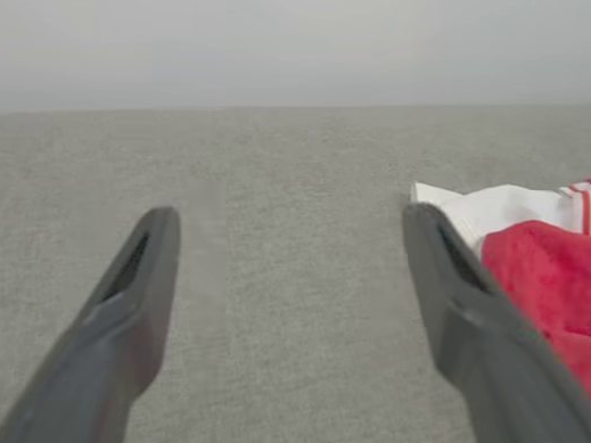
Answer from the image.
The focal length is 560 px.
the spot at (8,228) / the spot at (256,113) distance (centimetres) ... 19
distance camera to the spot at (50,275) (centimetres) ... 28
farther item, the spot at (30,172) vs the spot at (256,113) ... spot at (256,113)
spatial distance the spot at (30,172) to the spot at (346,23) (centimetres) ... 36
